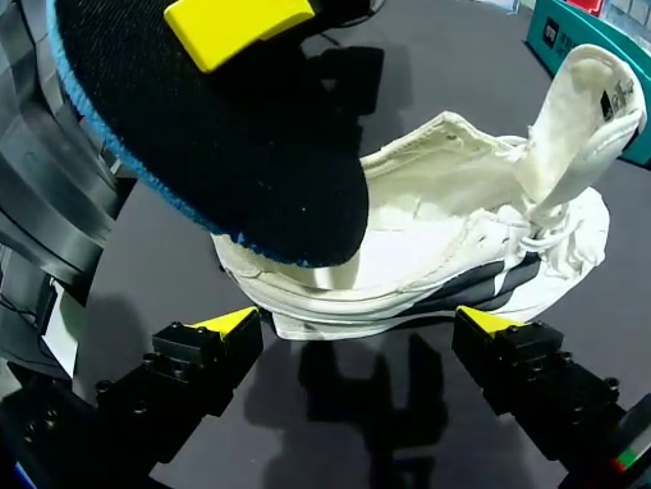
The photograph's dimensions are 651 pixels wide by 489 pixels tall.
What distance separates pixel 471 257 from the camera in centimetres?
9.2

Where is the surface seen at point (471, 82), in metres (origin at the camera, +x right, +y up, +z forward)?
(0.199, 0.223, 0.287)

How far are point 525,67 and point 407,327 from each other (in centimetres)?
47.8

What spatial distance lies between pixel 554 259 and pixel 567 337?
0.301ft

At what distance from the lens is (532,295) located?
0.433ft

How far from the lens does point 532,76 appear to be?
28.6 cm

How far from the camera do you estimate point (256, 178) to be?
0.065 m

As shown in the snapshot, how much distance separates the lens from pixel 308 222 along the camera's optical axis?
0.082 metres

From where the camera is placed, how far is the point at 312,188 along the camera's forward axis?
86 mm

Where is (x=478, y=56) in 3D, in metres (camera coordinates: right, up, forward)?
(0.252, 0.312, 0.320)

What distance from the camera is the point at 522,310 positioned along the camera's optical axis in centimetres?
13.8

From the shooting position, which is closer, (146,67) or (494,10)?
(146,67)

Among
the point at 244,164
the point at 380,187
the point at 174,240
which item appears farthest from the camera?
the point at 174,240

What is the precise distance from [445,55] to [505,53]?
148 millimetres

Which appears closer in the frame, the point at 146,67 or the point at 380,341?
the point at 146,67

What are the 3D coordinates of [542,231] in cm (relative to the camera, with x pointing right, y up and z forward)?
(10.1, 0.3, 9.7)

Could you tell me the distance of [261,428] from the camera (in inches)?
6.36

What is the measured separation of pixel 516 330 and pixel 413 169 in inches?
3.84

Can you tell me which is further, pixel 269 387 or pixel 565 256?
pixel 269 387

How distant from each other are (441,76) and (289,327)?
364 mm

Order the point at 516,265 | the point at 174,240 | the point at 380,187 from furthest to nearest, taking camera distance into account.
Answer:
the point at 174,240 > the point at 380,187 > the point at 516,265

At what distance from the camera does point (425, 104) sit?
0.274 m

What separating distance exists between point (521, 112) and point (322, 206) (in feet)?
1.099
